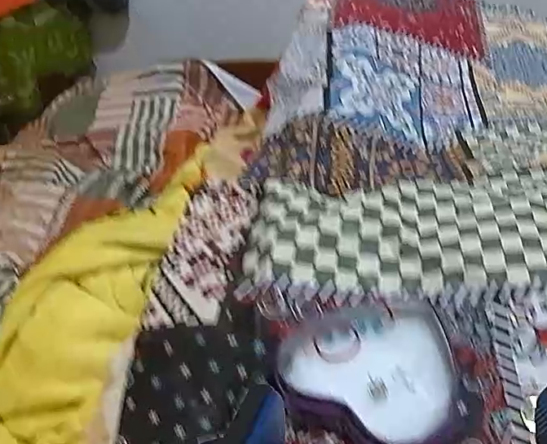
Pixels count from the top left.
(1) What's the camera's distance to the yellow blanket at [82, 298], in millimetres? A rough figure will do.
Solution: 407 millimeters
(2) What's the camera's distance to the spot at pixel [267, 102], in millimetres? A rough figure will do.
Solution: 728 millimeters
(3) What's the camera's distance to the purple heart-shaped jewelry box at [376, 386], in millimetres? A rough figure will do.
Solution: 250 millimeters
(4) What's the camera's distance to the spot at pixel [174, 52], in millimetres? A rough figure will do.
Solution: 1656 millimeters
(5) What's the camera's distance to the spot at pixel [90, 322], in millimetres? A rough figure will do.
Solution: 393 millimeters
